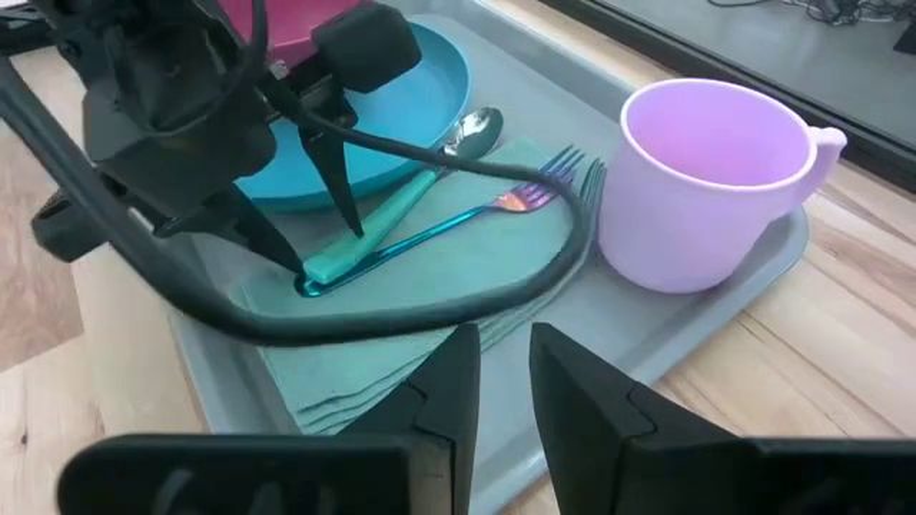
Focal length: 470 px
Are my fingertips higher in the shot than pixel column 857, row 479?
Yes
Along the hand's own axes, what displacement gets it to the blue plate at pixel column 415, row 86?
49 millimetres left; 55 millimetres up; 324 millimetres forward
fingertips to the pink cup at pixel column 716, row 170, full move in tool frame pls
131 millimetres right; 12 millimetres up; 163 millimetres forward
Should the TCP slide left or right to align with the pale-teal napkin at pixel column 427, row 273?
Left
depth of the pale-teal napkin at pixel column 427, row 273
283 millimetres
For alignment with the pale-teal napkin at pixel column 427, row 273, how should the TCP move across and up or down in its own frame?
31 millimetres left; 51 millimetres down
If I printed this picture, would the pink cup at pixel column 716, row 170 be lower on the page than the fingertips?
No
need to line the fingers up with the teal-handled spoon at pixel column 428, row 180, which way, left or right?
Left
